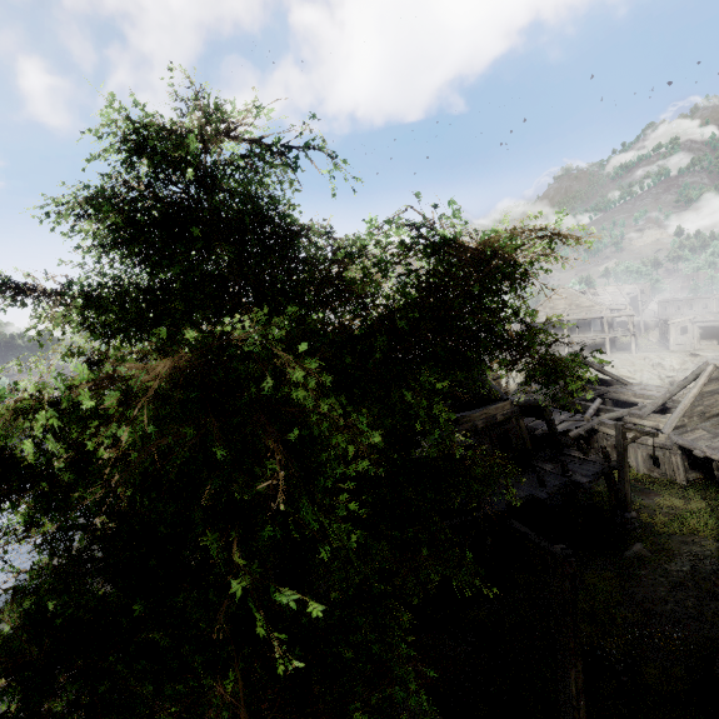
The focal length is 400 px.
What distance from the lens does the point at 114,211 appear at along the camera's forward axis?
169 inches

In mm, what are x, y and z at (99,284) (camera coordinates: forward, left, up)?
(6197, 4099, 1187)

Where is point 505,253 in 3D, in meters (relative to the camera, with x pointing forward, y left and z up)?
(4.92, -1.81, 1.32)

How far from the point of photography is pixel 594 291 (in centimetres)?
7444

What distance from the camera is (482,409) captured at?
18390 millimetres

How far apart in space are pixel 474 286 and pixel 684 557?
53.8 feet

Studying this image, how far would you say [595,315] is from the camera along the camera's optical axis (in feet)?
158

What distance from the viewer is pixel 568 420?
90.5ft

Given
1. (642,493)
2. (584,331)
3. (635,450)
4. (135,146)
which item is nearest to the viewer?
(135,146)

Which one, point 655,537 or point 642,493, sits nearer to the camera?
point 655,537

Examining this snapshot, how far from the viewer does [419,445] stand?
9196 mm

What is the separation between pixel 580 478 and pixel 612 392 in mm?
19620

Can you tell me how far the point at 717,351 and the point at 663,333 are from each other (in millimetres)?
9717

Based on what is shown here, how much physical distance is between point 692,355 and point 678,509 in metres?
32.7

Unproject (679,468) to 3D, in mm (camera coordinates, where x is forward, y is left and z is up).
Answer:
(21808, -17009, -5750)

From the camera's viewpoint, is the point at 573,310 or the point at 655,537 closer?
the point at 655,537

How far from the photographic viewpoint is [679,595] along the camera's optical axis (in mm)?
12581

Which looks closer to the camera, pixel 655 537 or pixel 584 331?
pixel 655 537

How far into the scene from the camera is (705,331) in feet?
149

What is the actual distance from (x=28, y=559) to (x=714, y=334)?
67.0 meters

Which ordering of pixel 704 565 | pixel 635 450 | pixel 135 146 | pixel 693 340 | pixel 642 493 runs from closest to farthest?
pixel 135 146, pixel 704 565, pixel 642 493, pixel 635 450, pixel 693 340

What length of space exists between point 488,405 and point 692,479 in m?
13.3

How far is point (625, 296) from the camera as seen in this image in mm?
65268
